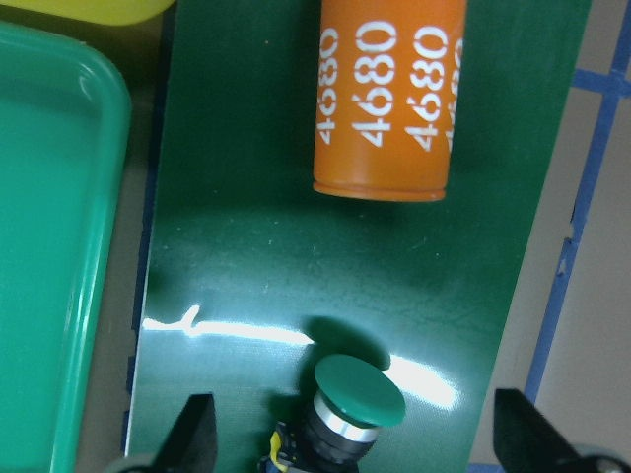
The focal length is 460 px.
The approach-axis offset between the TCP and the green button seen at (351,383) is 1.8 centimetres.
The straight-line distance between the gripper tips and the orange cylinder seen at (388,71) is 11.0 centimetres.
